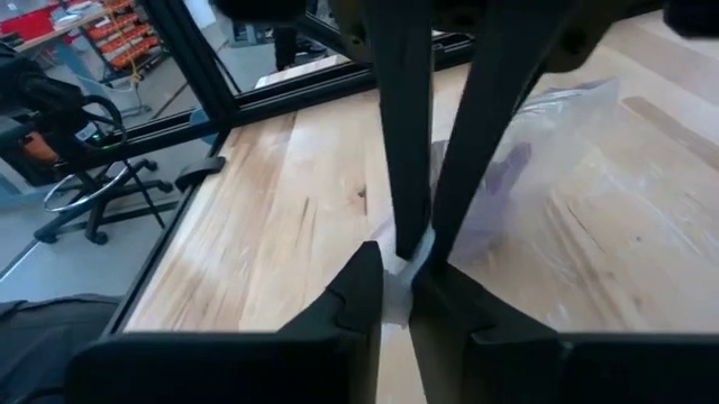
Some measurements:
Operator: Need depth of the spot at (491, 98) from the camera. (Unit: cm) Round it. Return JSON.
Robot: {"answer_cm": 8}
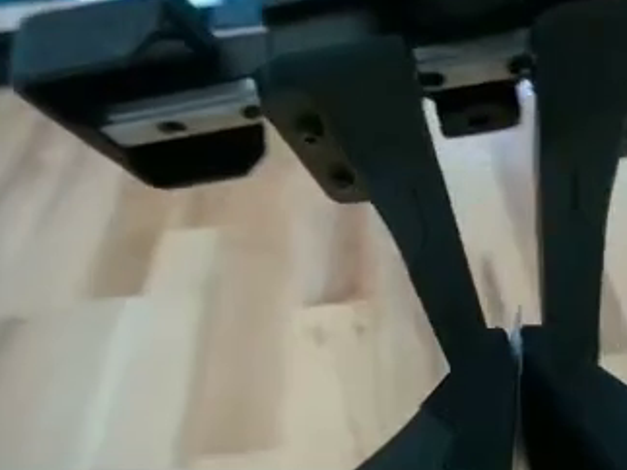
Operator: Need depth of the spot at (294, 268) from the camera. (Unit: cm) Round it. Return JSON.
Robot: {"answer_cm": 38}
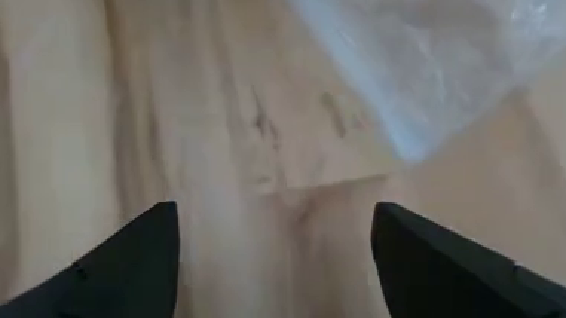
Operator: Need depth of the spot at (57, 131) from the camera. (Unit: cm) Round it. Return JSON.
Robot: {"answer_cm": 13}
